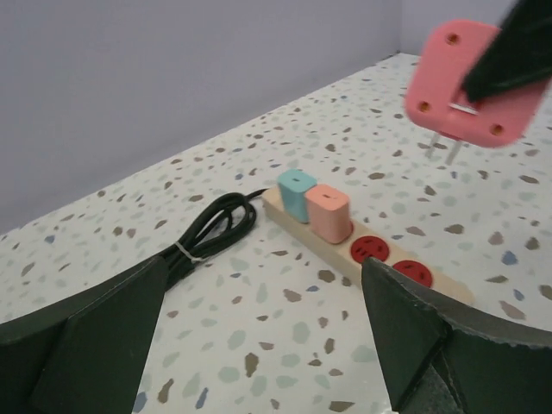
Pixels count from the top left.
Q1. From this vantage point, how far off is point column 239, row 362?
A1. Roughly 28.5 centimeters

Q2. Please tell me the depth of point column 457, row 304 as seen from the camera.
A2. Roughly 9.2 centimeters

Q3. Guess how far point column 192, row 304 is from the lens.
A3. Roughly 34.1 centimeters

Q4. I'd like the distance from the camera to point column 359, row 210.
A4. Roughly 40.4 centimeters

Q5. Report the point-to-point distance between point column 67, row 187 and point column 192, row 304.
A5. Roughly 35.9 centimeters

